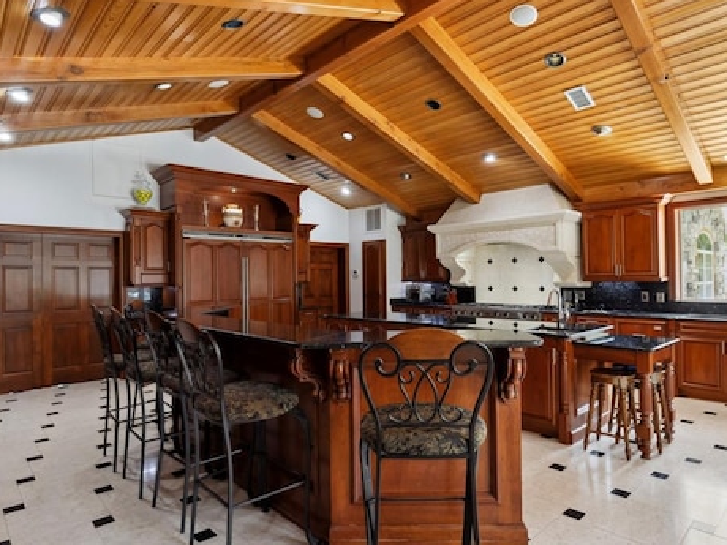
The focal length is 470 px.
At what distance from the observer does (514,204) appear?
6759 millimetres

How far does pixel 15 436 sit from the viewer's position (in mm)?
4326

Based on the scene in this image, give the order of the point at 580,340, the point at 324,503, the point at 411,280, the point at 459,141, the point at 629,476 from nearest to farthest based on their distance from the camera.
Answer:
the point at 324,503, the point at 629,476, the point at 580,340, the point at 459,141, the point at 411,280

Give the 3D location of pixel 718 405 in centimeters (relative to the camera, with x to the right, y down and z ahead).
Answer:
(376, 140, 473)

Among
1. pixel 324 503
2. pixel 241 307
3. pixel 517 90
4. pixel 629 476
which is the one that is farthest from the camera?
pixel 241 307

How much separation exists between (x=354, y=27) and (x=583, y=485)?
406cm

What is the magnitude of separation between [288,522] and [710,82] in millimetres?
4950

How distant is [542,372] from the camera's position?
3909 millimetres

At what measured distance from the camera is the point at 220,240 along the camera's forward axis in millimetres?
7163

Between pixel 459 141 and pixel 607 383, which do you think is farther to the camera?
pixel 459 141

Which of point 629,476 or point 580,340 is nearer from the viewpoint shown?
point 629,476

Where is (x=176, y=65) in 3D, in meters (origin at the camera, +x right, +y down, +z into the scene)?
(-1.58, -1.76, 4.07)

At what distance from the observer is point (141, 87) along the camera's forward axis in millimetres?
4819

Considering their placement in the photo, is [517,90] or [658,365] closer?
[658,365]

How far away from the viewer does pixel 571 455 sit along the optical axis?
3.50 metres

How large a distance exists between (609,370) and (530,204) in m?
3.44

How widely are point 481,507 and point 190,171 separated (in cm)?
597

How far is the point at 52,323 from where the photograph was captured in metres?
6.27

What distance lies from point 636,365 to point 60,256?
676 centimetres

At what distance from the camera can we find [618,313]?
5575 millimetres

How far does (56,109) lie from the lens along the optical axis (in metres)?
4.99

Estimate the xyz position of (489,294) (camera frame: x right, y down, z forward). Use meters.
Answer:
(2.14, 0.37, 7.77)

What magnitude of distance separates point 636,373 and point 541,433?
3.17 feet
